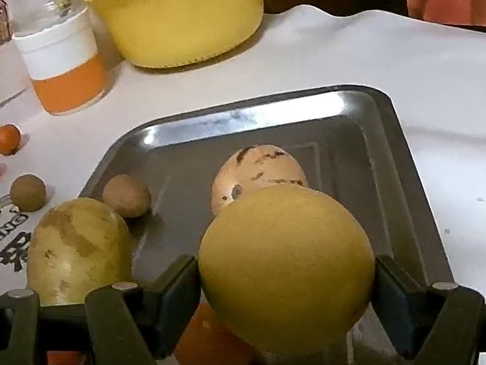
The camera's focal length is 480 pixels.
Query: With y measured upward from the image's bottom edge, is the y of the striped orange-tan round fruit seen at 253,167 less than the y of the large round yellow fruit seen at 285,259?
Result: No
Query: Nudge the small brown round fruit seen at 126,196 a little leftward in the picture: are the large round yellow fruit seen at 285,259 and the small brown round fruit seen at 126,196 then further apart or closer together?
Result: Further apart
Query: To avoid crossing, the arm entering from the image's right edge should take which object, the small orange fruit seen at 207,351 or the small brown round fruit seen at 126,196?
Result: The small orange fruit
Query: With pixel rows counted downward from the top edge, which has the smaller row number, the small orange fruit seen at 207,351 or the small brown round fruit seen at 126,196?
Result: The small brown round fruit
